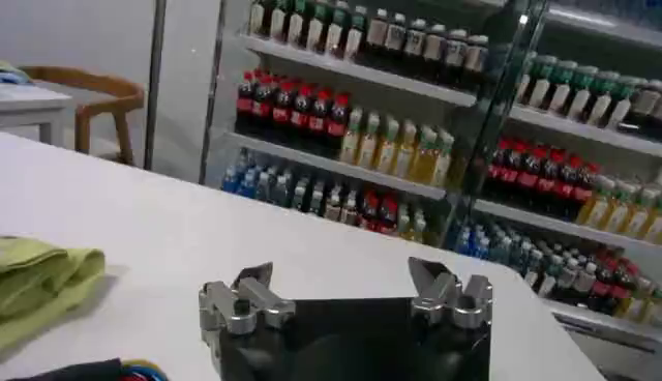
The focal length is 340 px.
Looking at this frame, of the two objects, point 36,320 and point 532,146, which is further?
point 532,146

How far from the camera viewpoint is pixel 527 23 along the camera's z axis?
104.4cm

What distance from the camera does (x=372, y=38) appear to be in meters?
1.222

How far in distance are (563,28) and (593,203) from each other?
652 mm

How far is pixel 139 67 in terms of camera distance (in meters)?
1.884

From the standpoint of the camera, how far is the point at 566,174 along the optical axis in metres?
1.291

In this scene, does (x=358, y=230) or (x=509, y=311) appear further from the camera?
(x=358, y=230)

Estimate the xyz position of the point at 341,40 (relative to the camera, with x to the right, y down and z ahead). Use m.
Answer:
(0.025, -0.569, 1.247)

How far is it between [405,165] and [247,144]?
2.026 ft

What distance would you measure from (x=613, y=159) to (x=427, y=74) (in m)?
1.037

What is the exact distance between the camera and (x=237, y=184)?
1.406 m

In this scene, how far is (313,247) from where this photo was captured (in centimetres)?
51.9

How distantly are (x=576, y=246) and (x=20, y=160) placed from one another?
1.869 meters

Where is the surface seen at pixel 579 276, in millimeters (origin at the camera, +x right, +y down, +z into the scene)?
(985, 320, 1363)

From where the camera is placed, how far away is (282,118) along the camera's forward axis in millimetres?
1309

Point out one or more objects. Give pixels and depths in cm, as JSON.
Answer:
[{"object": "T-shirt", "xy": [40, 277], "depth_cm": 30.9}]

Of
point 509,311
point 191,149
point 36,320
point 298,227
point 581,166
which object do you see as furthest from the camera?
point 191,149

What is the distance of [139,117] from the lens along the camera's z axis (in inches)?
77.72
